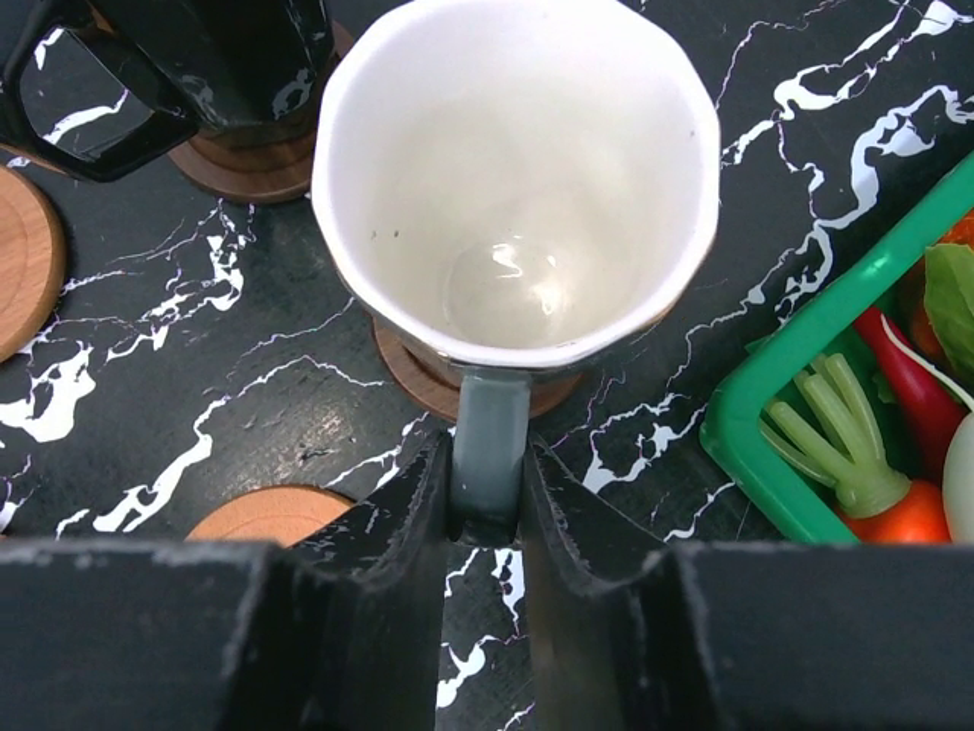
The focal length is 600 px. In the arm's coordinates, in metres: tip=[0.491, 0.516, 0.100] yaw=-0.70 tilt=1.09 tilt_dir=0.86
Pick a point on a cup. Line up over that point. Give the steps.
Cup: pixel (515, 175)
Where the gripper would land: (485, 449)
Error right in the image ~ 0.007 m
Error up in the image ~ 0.066 m
Image right, in the arm's axes = (cos(yaw), sin(yaw)) = (cos(-0.70), sin(-0.70)) = (0.765, -0.644)
Image up, in the arm's axes = (-sin(yaw), cos(yaw)) = (0.644, 0.765)
Move = error right * image right + error up * image up = 0.007 * (0.765, -0.644) + 0.066 * (0.644, 0.765) = (0.048, 0.046) m
Goal = tip + move = (0.491, 0.516) + (0.048, 0.046) = (0.539, 0.562) m
Distance to move = sqrt(0.048**2 + 0.046**2) = 0.066 m
Lined up before the move (within 0.02 m)? 0.066 >= 0.02, so no
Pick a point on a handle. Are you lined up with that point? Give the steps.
Handle: pixel (171, 125)
Where the gripper would land: (485, 449)
Error right in the image ~ -0.103 m
Error up in the image ~ 0.108 m
Image right, in the arm's axes = (cos(yaw), sin(yaw)) = (cos(-0.70), sin(-0.70)) = (0.765, -0.644)
Image up, in the arm's axes = (-sin(yaw), cos(yaw)) = (0.644, 0.765)
Move = error right * image right + error up * image up = -0.103 * (0.765, -0.644) + 0.108 * (0.644, 0.765) = (-0.009, 0.149) m
Goal = tip + move = (0.491, 0.516) + (-0.009, 0.149) = (0.482, 0.665) m
Distance to move = sqrt((-0.009)**2 + 0.149**2) = 0.149 m
Lined up (within 0.02 m)? 0.149 >= 0.02, so no
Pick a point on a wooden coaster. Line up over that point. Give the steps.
Wooden coaster: pixel (32, 235)
Where the gripper would land: (485, 449)
Error right in the image ~ -0.175 m
Error up in the image ~ 0.089 m
Image right, in the arm's axes = (cos(yaw), sin(yaw)) = (cos(-0.70), sin(-0.70)) = (0.765, -0.644)
Image up, in the arm's axes = (-sin(yaw), cos(yaw)) = (0.644, 0.765)
Move = error right * image right + error up * image up = -0.175 * (0.765, -0.644) + 0.089 * (0.644, 0.765) = (-0.077, 0.181) m
Goal = tip + move = (0.491, 0.516) + (-0.077, 0.181) = (0.414, 0.697) m
Distance to move = sqrt((-0.077)**2 + 0.181**2) = 0.197 m
Lined up before the move (within 0.02 m)? 0.197 >= 0.02, so no
